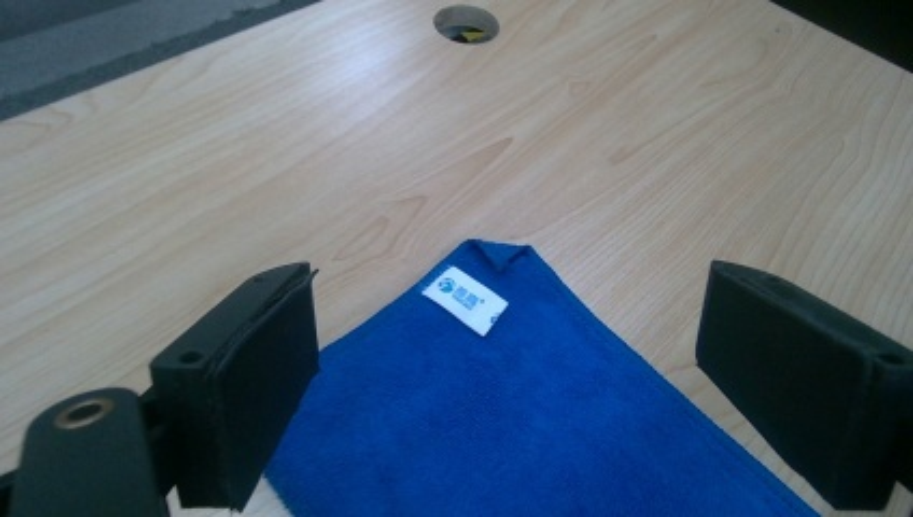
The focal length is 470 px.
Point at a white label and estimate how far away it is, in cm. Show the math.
Pixel: (457, 294)
Edges: (438, 278), (495, 319)
Size in the image = √((495 − 438)² + (319 − 278)²) = 70 px
Actual size ≈ 3.3 cm
Depth = focal length × actual size / size in the image = 470 × 3.3 / 70 = 22.2 cm
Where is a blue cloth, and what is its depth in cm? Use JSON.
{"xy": [522, 421], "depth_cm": 19.6}
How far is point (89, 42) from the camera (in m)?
1.141
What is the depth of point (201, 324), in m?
0.072
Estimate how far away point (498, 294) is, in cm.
22.1
